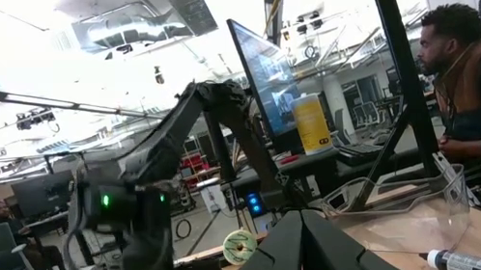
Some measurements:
> Is the white cap located at 434,252's pixel x-coordinate greater than half the image width?
yes
> Is a leftward sweep from the image centre the one that risks meeting the white cap located at 434,252?
no
